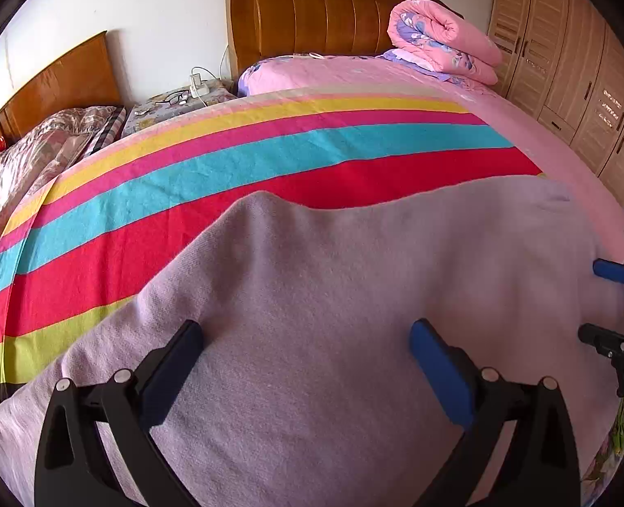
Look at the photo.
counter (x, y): not in this picture
